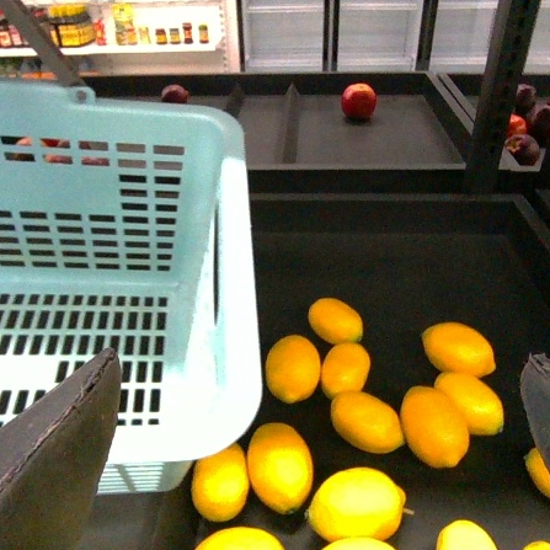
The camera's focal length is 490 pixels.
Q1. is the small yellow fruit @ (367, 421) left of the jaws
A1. nope

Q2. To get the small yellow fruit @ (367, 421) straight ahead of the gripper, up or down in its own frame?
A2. down

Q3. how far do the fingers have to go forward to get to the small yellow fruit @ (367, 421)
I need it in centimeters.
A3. 27.1 cm

